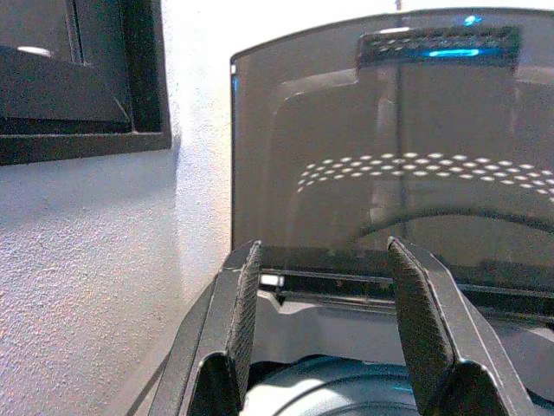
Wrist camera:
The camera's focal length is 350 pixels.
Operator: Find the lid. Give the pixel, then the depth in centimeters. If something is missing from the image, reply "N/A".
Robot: x=389, y=172, 39.6cm
